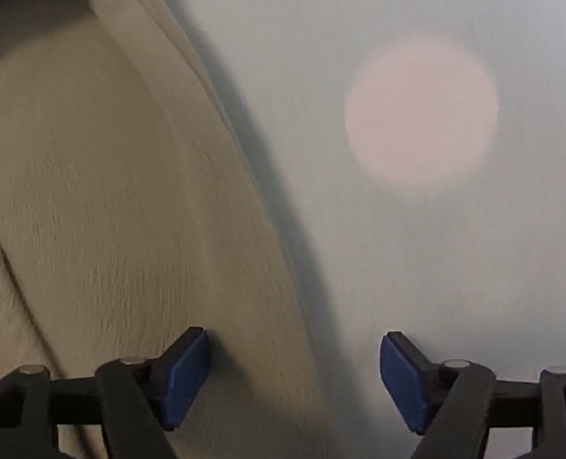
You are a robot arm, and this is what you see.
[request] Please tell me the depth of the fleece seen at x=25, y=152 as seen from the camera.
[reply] around 194 millimetres
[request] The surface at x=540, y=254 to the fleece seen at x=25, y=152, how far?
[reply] around 228 millimetres
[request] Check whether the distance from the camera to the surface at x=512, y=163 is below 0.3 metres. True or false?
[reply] true
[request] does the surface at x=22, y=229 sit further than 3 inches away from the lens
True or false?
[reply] true
